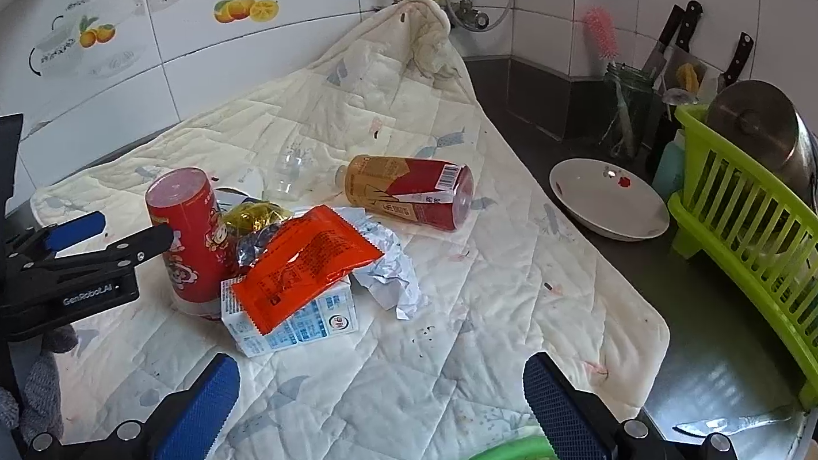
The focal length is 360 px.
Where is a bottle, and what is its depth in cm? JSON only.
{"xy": [422, 191], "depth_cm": 36.1}
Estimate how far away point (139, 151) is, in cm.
44.2
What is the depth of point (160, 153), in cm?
46.5
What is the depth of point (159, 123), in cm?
46.8
